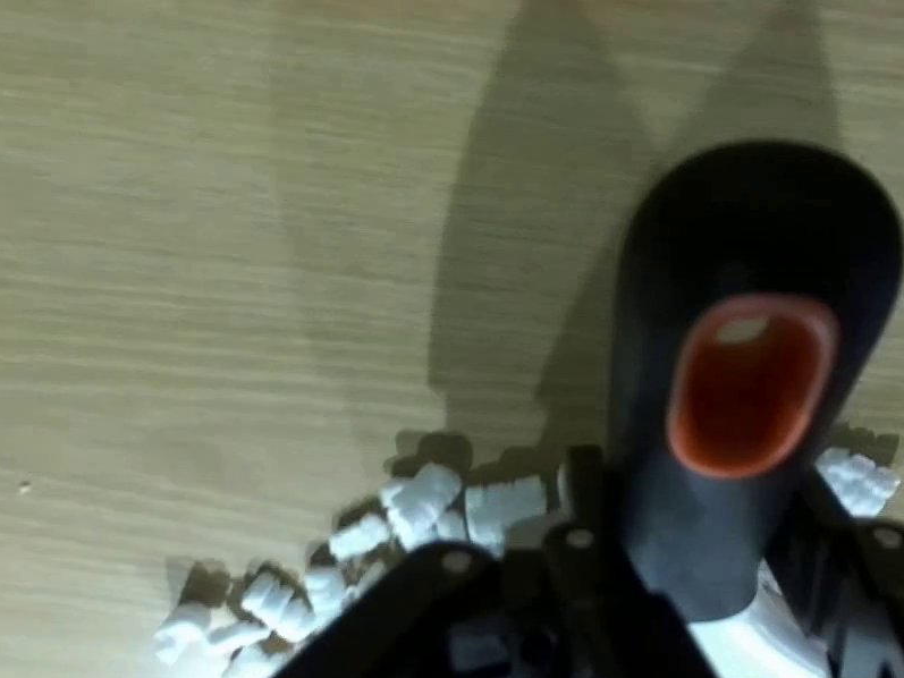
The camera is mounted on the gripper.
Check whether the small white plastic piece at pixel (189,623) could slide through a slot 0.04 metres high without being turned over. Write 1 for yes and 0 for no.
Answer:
1
